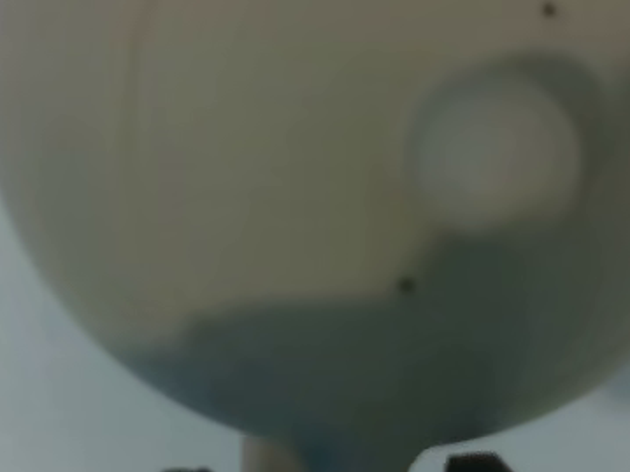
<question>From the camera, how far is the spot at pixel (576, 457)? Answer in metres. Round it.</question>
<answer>I'd estimate 0.18 metres.</answer>
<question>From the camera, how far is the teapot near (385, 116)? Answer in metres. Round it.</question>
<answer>I'd estimate 0.09 metres.</answer>
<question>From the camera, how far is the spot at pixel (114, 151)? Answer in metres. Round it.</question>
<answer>I'd estimate 0.10 metres.</answer>
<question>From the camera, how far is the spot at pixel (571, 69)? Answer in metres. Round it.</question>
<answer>I'd estimate 0.09 metres.</answer>
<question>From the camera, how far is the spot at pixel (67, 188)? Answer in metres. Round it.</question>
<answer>I'd estimate 0.10 metres.</answer>
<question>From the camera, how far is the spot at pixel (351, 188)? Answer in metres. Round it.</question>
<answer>I'd estimate 0.09 metres.</answer>
